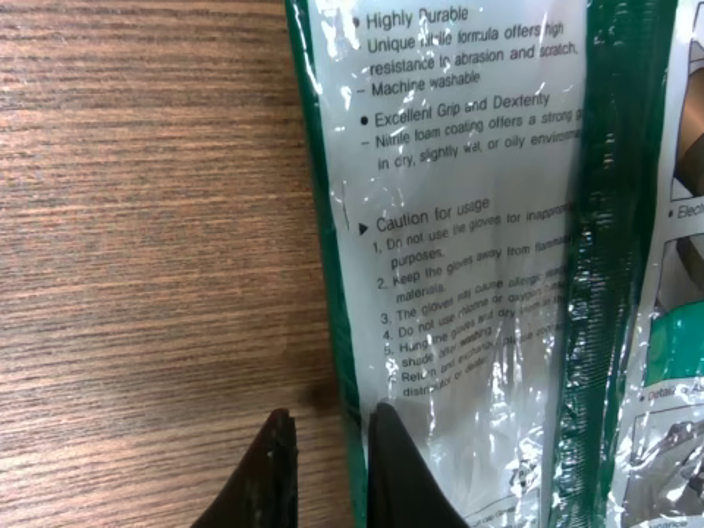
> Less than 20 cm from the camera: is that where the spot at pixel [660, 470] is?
yes
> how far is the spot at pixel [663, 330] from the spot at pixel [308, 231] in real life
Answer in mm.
87 mm
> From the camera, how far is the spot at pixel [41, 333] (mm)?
89 mm
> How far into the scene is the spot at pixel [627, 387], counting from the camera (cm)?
11.6 cm
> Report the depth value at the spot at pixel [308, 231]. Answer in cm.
9.8 cm
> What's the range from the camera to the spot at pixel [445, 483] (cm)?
10.6 cm
